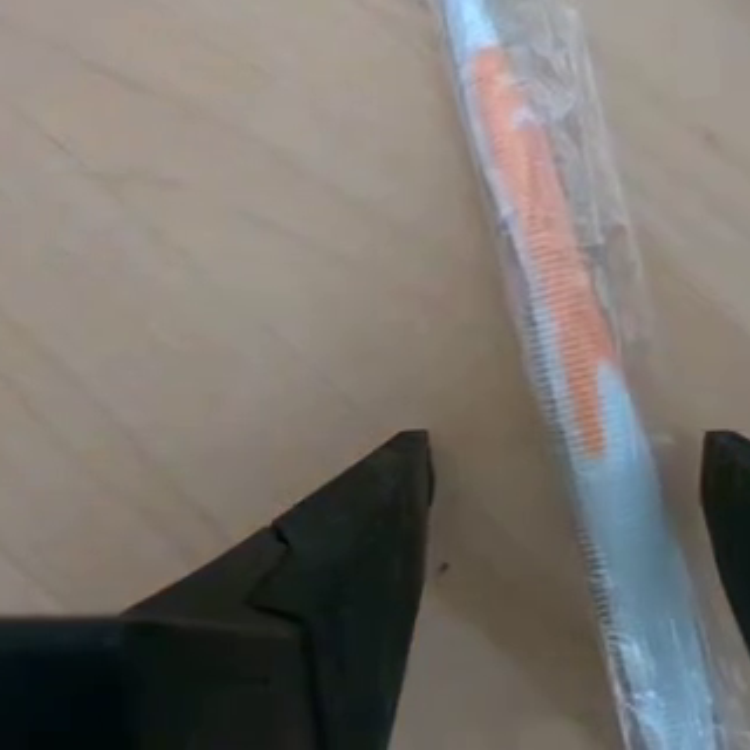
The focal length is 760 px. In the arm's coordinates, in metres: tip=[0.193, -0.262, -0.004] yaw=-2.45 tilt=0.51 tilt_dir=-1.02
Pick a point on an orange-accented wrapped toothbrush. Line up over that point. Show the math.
Orange-accented wrapped toothbrush: at (535, 280)
Spot straight below the gripper: (562, 459)
Gap right in the picture ≈ -0.004 m
Gap up in the picture ≈ 0.027 m
Picture right, in the arm's axes = (cos(yaw), sin(yaw)) = (cos(-2.45), sin(-2.45)) = (-0.770, -0.638)
Picture up, in the arm's axes = (-sin(yaw), cos(yaw)) = (0.638, -0.770)
Move = gap right * picture right + gap up * picture up = -0.004 * (-0.770, -0.638) + 0.027 * (0.638, -0.770) = (0.020, -0.018) m
Goal = tip + move = (0.193, -0.262) + (0.020, -0.018) = (0.213, -0.280) m
Distance to move = sqrt(0.020^2 + (-0.018)^2) = 0.027 m
Lined up before moving (within 0.02 m)? 0.027 >= 0.02, so no
